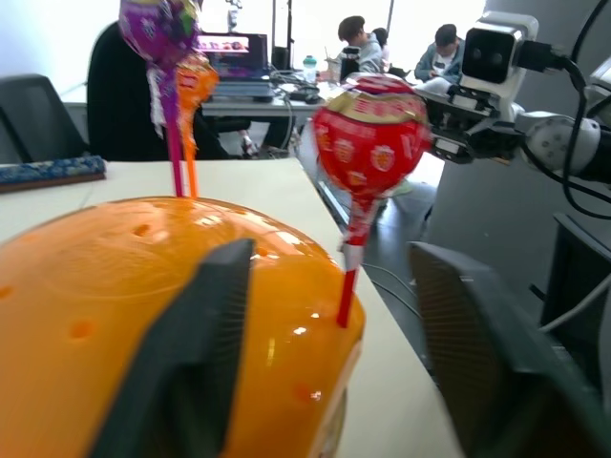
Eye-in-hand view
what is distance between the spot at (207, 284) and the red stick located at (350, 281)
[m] 0.065 meters.
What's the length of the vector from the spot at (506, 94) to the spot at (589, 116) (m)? 0.095 meters.
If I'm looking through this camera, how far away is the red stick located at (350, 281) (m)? 0.133 meters.
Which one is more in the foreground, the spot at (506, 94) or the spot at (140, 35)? The spot at (140, 35).
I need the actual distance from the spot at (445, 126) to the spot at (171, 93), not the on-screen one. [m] 0.270 meters.
